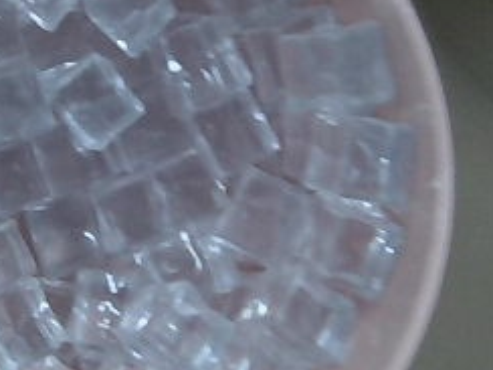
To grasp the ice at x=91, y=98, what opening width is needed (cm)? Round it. 2
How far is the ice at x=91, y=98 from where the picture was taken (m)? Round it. 0.28
